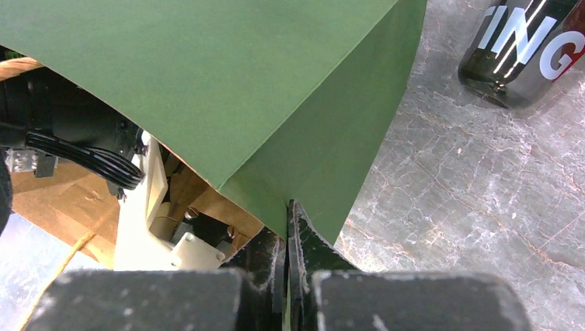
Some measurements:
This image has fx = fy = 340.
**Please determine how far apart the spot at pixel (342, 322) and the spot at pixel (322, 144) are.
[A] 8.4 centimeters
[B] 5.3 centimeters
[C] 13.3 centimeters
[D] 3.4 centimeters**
C

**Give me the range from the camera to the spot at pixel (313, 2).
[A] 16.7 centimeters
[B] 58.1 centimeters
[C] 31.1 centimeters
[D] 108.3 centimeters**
A

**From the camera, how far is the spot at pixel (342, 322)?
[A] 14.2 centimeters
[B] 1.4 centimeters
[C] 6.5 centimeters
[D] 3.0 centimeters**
D

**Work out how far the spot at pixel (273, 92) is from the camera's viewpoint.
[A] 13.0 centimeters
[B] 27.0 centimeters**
A

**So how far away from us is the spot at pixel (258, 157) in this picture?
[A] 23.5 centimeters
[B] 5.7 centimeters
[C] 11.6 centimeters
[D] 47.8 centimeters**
C

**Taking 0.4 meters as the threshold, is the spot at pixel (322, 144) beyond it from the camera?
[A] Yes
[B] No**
B

